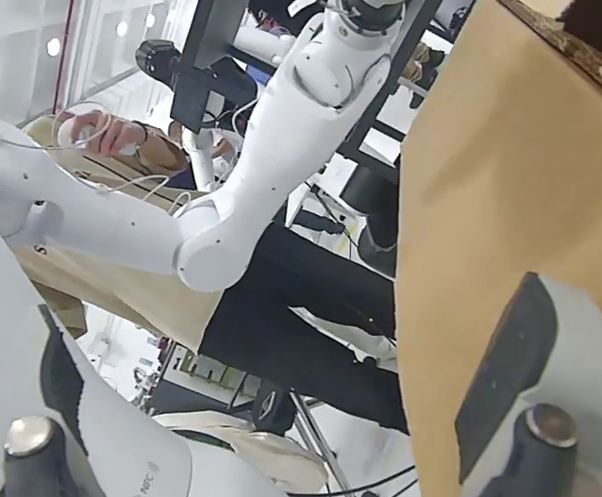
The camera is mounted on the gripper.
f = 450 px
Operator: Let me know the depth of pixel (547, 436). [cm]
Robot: 7.1
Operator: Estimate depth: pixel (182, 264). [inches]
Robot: 23.9
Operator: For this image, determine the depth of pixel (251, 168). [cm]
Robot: 58.0
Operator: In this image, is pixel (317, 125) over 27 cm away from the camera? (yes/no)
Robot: Yes.
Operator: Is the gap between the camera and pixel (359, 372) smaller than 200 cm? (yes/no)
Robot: Yes.
